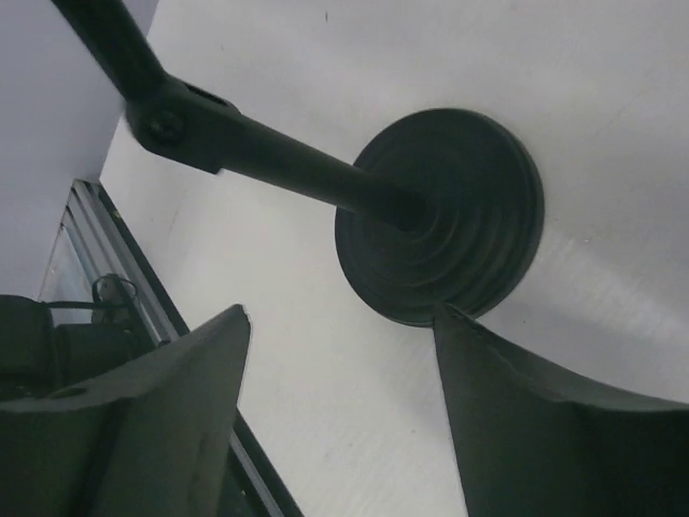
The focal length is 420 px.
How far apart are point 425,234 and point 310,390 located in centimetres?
12.8

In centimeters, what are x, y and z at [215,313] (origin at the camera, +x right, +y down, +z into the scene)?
(-10.6, 4.1, 34.3)

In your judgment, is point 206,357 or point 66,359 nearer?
point 206,357

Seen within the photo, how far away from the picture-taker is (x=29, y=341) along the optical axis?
0.330 m

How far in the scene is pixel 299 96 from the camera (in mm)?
301

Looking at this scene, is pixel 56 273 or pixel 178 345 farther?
pixel 56 273

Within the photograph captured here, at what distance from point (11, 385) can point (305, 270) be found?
0.821ft

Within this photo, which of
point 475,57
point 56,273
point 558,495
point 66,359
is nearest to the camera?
point 558,495

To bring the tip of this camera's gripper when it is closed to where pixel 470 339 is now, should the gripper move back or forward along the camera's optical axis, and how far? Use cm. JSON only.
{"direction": "back", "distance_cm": 4.2}

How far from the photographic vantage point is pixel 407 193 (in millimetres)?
205

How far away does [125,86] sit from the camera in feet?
0.329

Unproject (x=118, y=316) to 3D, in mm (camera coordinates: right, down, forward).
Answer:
(-232, 53, 427)

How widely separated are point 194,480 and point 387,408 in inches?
5.90

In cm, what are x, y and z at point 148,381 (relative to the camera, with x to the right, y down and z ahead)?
(-3.8, 2.3, 8.1)

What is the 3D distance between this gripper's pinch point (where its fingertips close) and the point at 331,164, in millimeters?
54

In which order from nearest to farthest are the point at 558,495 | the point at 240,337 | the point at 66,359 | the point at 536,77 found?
the point at 558,495
the point at 240,337
the point at 536,77
the point at 66,359

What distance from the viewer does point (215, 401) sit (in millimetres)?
110

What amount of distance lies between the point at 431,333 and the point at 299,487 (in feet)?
0.455

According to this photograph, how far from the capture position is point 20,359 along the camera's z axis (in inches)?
12.63

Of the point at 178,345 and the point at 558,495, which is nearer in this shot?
the point at 558,495

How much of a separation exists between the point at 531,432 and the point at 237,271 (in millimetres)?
284

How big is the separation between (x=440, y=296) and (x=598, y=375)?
0.072 meters

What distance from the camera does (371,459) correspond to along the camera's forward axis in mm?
233

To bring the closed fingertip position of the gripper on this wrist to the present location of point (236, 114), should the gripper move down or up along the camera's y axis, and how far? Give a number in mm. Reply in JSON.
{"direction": "up", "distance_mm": 60}

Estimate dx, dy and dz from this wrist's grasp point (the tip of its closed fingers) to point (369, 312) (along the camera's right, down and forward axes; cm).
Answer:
(1.5, 1.1, 9.4)

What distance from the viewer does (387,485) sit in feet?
0.740

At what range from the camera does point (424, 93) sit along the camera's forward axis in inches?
9.18
